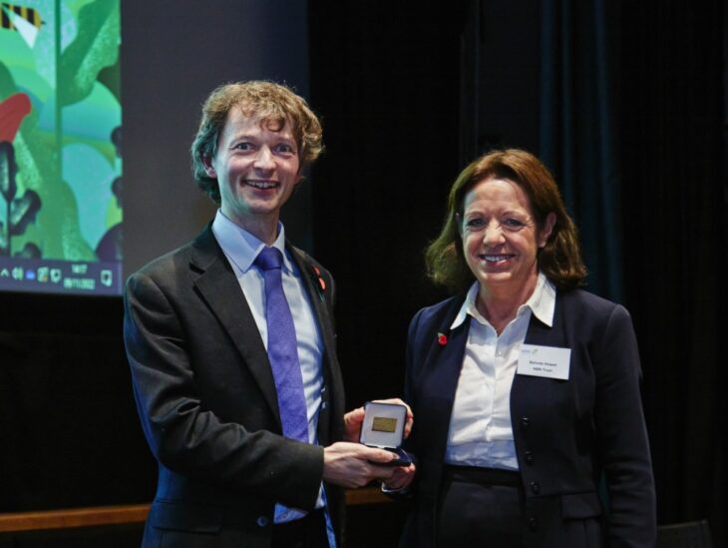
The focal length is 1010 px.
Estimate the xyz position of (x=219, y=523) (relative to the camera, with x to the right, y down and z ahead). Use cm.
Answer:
(-32, 55, 221)

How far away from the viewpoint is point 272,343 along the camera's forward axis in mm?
2354

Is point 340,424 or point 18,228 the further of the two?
point 18,228

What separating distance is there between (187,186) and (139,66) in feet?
1.74

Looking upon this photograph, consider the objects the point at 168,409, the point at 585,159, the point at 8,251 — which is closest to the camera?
the point at 168,409

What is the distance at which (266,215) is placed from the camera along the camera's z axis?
2.46 m

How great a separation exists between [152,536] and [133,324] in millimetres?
473

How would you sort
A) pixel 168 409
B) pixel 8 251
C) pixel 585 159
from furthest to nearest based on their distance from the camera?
pixel 585 159, pixel 8 251, pixel 168 409

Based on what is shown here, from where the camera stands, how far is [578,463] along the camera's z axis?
2.46m

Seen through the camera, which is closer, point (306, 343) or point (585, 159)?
point (306, 343)

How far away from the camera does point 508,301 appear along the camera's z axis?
2.65m

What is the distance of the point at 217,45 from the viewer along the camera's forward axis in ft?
14.2

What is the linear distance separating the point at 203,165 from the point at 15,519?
1.81 metres

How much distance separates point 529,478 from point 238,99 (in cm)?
116

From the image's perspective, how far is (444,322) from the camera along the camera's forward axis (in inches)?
108

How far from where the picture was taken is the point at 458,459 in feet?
8.25

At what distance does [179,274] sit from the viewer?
2326mm

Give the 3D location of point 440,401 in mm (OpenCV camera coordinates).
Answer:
(194, 325, 2562)

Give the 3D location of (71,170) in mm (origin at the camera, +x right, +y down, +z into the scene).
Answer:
(-1125, -399, 3873)

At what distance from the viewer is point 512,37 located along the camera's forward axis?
479 cm

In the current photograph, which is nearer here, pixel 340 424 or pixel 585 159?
pixel 340 424

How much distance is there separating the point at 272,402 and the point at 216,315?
23 centimetres

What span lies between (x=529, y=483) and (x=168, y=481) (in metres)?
0.85
